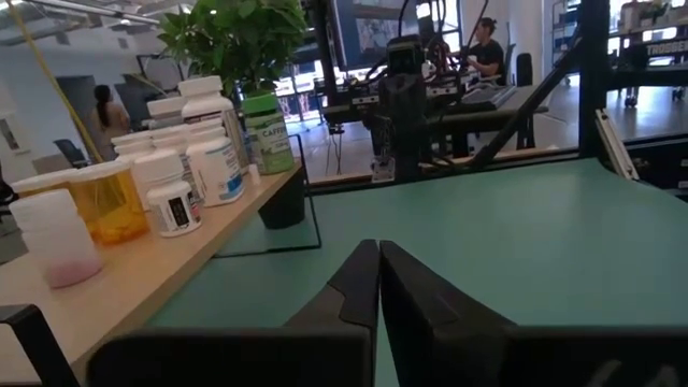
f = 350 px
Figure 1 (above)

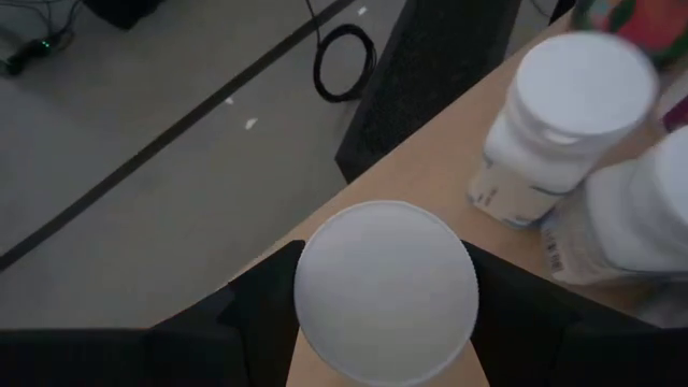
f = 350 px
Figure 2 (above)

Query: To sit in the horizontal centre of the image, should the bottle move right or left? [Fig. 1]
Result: right
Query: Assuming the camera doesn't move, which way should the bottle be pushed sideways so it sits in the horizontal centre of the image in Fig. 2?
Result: left
